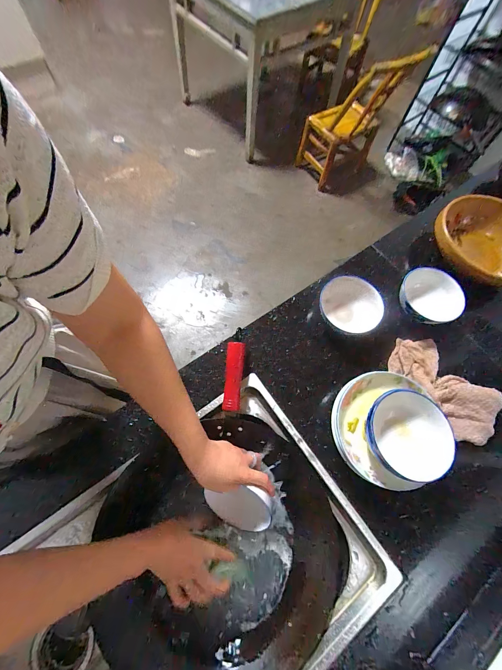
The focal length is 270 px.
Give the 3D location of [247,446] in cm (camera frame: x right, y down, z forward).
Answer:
(-0.7, 20.0, 48.8)

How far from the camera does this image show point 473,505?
1.588 ft

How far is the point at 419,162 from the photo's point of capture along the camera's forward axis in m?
1.707

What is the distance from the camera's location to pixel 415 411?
0.419 metres

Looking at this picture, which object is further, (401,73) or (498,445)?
(401,73)

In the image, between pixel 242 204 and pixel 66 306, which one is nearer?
pixel 66 306

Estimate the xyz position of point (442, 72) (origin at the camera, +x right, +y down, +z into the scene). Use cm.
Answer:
(99.0, -136.0, 140.4)

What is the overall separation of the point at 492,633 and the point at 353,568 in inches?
7.02

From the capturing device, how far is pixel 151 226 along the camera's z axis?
1540 mm

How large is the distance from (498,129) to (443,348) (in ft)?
5.614

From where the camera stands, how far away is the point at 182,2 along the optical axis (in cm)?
136.3

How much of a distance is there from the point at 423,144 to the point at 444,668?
2.208m

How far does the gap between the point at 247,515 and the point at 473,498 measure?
41.0cm

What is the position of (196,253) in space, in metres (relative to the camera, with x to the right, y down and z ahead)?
(-0.312, -0.469, 1.561)

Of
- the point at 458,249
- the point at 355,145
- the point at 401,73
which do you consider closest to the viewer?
the point at 458,249

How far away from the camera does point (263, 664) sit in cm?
39.1

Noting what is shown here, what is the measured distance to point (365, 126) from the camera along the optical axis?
4.821ft

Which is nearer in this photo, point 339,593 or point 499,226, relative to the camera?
point 339,593

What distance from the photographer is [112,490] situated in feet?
1.494

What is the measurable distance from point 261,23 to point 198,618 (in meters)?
1.938

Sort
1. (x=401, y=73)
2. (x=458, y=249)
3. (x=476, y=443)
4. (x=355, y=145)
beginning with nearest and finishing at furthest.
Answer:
(x=476, y=443), (x=458, y=249), (x=401, y=73), (x=355, y=145)

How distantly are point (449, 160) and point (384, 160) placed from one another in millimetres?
384

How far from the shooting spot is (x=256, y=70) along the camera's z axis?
1.643 meters
